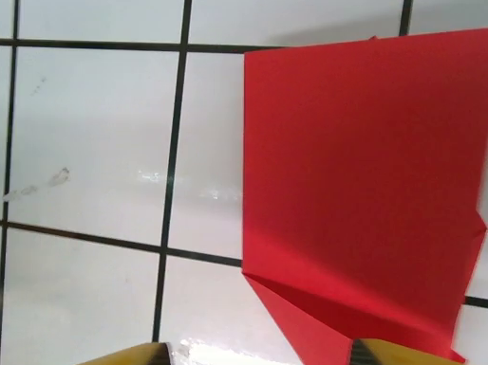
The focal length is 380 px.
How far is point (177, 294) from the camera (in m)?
0.191
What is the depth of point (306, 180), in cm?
14.3
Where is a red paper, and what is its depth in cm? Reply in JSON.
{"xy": [367, 132], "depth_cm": 13.1}
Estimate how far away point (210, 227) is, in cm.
18.4
